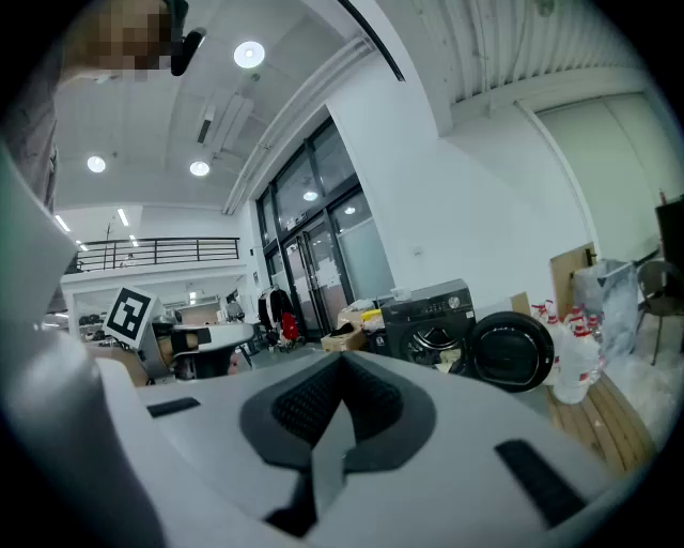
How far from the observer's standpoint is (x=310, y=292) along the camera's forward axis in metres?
3.502

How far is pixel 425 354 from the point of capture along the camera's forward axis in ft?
3.674

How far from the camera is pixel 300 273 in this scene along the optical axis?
374.4 cm

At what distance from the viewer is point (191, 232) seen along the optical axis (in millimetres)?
3890

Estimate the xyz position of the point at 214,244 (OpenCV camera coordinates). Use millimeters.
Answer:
(-3971, -629, 4356)

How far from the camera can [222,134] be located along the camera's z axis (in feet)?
8.973

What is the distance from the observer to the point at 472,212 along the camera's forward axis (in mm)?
1358

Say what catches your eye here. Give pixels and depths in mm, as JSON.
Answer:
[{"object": "machine", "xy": [434, 321], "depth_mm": 884}]

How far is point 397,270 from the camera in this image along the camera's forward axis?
1934 mm

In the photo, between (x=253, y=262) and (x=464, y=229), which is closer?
(x=464, y=229)

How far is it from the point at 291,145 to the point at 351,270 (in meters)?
3.282

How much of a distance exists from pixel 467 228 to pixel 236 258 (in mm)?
5746

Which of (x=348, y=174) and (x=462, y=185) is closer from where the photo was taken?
(x=462, y=185)

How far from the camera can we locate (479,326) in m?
0.690

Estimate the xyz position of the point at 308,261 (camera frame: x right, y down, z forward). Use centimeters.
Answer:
(-71.5, -6.7, 353.2)

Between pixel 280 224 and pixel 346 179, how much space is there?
234.7 cm

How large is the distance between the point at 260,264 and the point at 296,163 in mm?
2912

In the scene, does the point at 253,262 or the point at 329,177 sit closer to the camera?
the point at 329,177
